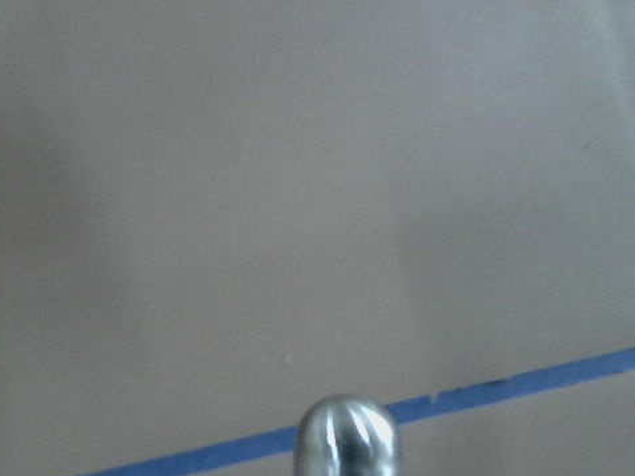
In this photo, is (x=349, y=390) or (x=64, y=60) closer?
(x=349, y=390)

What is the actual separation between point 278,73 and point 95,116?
0.097m

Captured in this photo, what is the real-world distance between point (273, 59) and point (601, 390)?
0.237m

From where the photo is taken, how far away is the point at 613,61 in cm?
34.6

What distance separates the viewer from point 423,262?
12.27 inches

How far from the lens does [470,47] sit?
34.7 centimetres

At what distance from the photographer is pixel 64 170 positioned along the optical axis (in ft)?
1.002

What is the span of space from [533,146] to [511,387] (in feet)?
0.414

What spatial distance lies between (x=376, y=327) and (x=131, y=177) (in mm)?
142

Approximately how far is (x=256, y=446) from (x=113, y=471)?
0.064 meters

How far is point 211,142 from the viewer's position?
0.317 metres

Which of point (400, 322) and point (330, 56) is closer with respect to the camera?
point (400, 322)

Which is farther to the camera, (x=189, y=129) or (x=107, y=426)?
(x=189, y=129)

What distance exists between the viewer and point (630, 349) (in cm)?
30.9

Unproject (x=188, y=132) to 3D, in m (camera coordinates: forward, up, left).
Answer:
(0.317, 0.054, 0.066)

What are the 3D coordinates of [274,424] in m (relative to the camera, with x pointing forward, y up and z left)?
(0.283, -0.086, 0.020)

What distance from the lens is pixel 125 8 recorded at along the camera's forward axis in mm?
332

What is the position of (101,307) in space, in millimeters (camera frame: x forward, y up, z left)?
(289, -33, 102)

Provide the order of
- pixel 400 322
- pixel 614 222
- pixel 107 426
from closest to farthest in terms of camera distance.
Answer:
1. pixel 107 426
2. pixel 400 322
3. pixel 614 222

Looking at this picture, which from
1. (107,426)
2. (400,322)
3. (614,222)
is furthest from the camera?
(614,222)

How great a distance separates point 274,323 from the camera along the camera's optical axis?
0.972ft

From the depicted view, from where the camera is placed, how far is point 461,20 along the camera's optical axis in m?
0.351

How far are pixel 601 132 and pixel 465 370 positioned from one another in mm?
152
